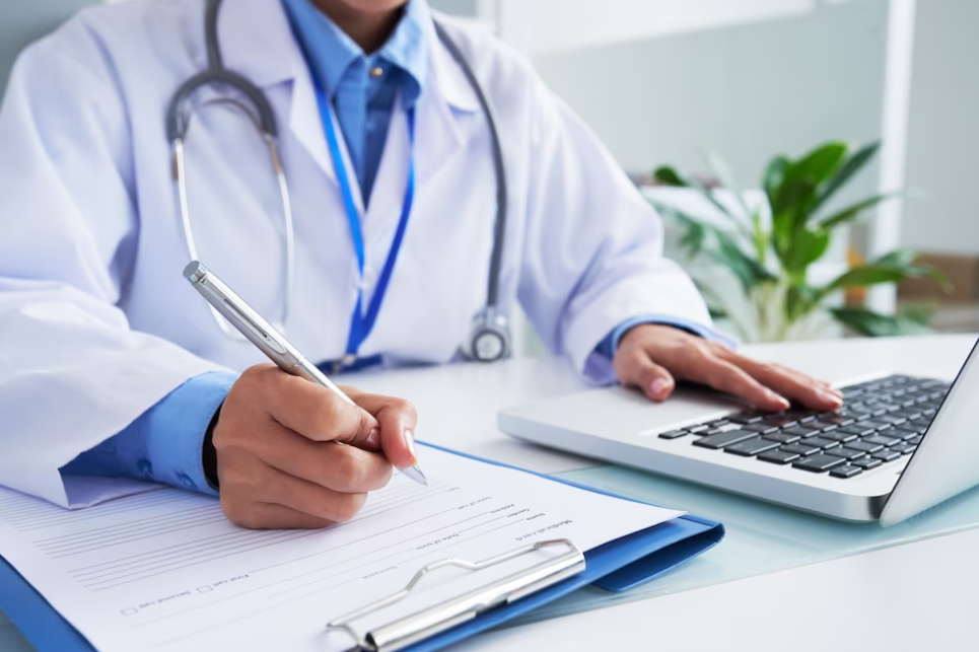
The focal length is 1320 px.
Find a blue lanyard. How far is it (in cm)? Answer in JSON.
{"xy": [355, 230], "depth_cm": 143.8}
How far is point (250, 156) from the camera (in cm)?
142.7
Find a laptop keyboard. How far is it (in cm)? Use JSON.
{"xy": [830, 434], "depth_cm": 102.0}
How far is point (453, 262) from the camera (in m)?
1.53
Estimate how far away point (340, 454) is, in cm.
86.5
